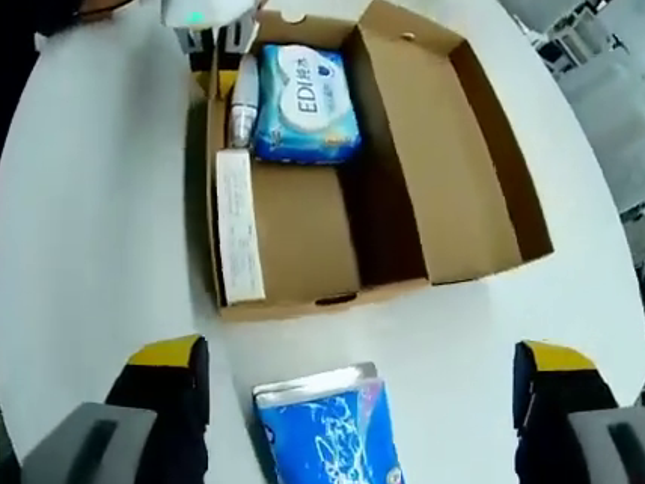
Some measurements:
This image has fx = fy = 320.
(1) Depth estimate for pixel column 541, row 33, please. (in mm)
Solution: 980 mm.
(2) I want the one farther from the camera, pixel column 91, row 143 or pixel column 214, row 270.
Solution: Pixel column 91, row 143.
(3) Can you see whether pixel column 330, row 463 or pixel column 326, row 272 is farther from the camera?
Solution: Pixel column 326, row 272.
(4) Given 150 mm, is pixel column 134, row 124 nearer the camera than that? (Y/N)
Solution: N.
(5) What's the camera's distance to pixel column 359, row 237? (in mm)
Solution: 327 mm.
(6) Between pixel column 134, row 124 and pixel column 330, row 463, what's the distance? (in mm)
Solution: 370 mm.
